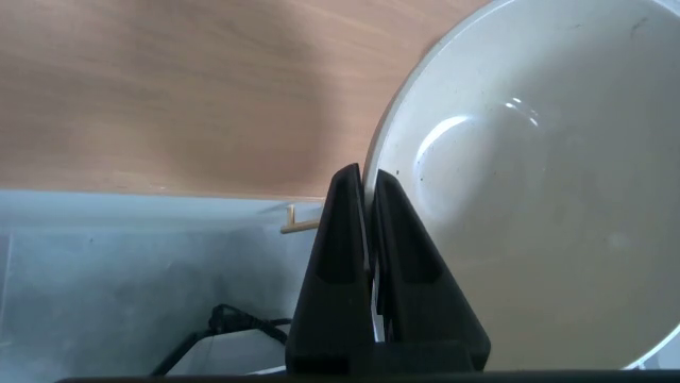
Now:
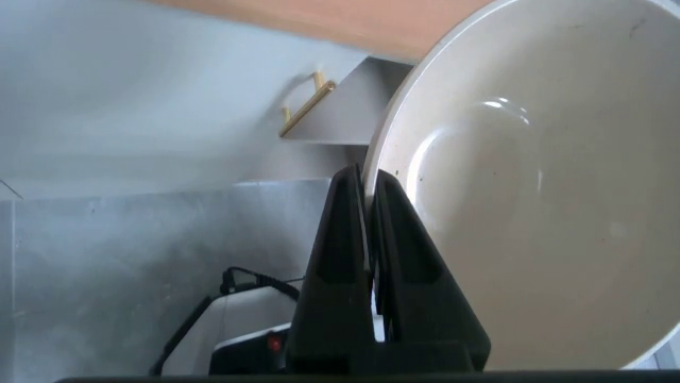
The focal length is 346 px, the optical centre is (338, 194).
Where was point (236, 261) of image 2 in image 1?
[228, 299]
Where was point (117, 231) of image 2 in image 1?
[112, 263]
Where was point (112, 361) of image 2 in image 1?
out of view
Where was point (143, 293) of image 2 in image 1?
[132, 328]
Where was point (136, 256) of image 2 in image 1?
[128, 290]
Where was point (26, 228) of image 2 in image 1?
[20, 256]
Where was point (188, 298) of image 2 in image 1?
[176, 335]
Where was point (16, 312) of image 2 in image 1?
out of view
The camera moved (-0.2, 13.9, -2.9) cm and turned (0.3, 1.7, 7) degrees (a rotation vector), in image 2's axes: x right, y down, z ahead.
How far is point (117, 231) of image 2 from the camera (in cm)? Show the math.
Same point in image 1: (112, 263)
Lens distortion: small
Corrected for the turn = (112, 263) rotated by (-0.3, -1.7, -7) degrees = (107, 295)
Disparity in y = 295 - 231 = 64 px
Pixels from centre = 295 - 194 = 101 px
Depth = (focal length * move down - pixels from centre * move ahead) / disparity = (346 * 13.9 - 101 * (-2.9)) / 64 = (4809.4 - (-292.9)) / 64 = 5102.3 / 64 = 79.7 cm
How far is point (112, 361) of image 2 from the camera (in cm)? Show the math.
Same point in image 1: out of view, so can't triangulate
Estimated depth ~ 75.2 cm
